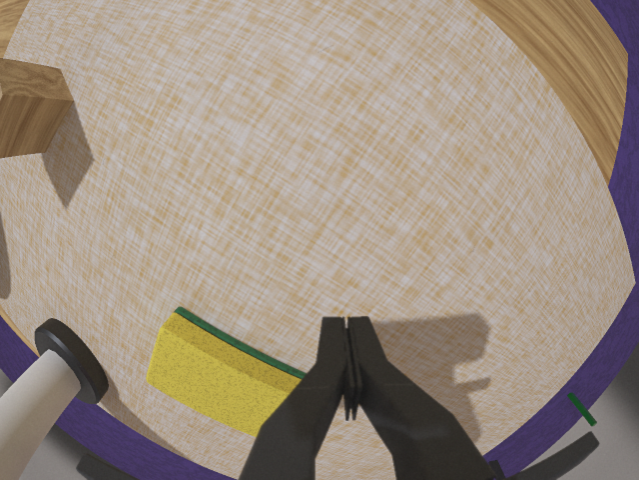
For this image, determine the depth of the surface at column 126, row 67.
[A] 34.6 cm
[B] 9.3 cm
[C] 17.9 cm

B

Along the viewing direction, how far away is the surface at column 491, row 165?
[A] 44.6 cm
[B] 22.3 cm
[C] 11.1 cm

C

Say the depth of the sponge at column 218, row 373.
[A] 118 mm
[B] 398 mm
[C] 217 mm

A

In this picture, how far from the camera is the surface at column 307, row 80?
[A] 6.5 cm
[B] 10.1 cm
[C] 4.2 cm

B

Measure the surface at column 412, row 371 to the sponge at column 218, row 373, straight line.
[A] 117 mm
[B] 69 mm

A

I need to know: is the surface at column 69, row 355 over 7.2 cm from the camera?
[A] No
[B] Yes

B

